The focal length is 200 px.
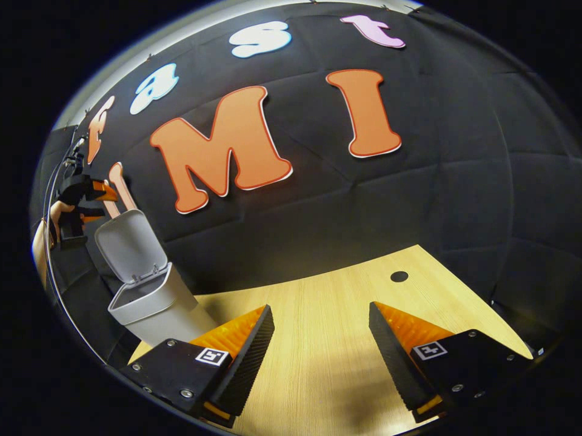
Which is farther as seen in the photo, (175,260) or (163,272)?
(175,260)

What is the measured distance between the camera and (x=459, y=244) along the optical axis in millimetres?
541

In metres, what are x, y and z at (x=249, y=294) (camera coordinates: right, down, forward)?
(-0.154, 0.307, 0.635)

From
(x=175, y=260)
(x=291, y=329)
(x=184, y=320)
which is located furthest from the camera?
(x=175, y=260)

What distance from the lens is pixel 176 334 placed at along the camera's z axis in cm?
29.0

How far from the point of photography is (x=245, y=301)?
602 mm

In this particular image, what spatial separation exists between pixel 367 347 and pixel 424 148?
0.598m

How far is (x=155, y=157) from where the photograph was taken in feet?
1.471

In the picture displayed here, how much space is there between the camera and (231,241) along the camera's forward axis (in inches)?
22.22

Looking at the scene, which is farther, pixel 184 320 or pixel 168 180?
pixel 168 180

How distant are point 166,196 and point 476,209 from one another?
104.9cm

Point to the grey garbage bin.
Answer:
(152, 309)

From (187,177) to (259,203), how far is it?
22.4cm

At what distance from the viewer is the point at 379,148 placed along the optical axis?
433 mm

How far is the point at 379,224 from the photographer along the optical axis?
53.2 centimetres

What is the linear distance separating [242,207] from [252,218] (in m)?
0.045

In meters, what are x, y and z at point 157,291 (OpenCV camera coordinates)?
(-0.257, 0.152, 0.280)

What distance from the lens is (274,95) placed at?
0.384m
